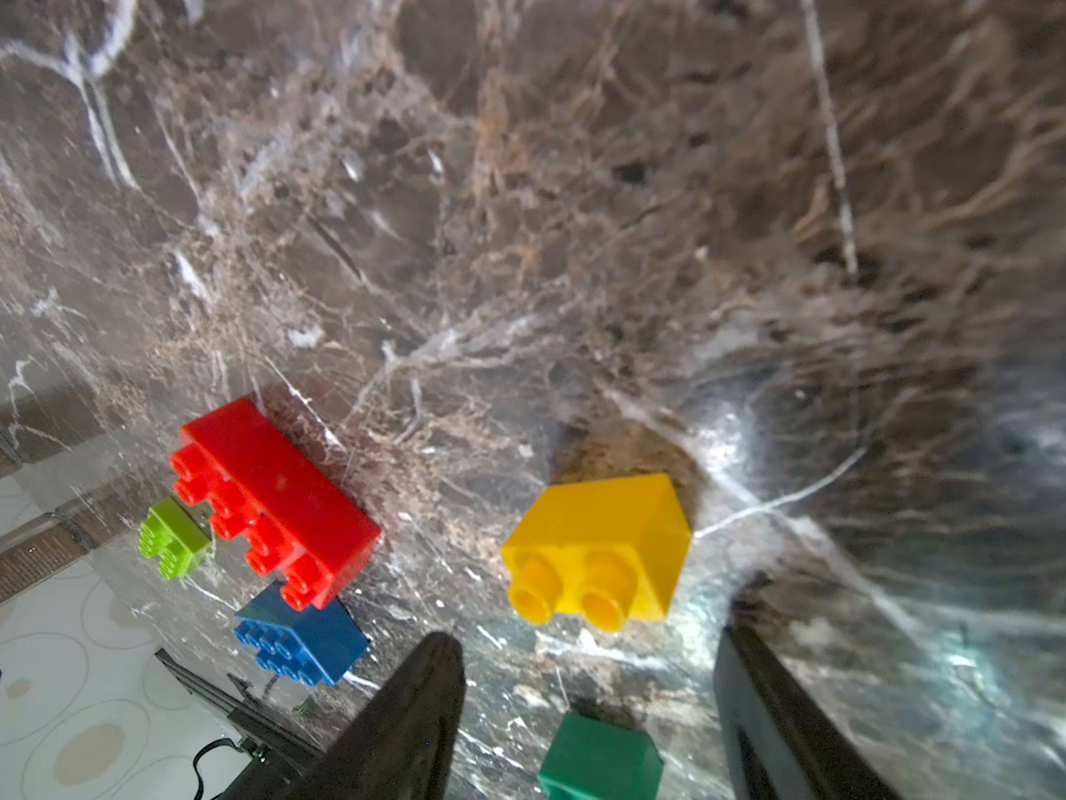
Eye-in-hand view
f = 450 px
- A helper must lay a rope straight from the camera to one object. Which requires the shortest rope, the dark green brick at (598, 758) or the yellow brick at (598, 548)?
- the yellow brick
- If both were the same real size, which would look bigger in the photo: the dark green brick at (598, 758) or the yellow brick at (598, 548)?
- the yellow brick
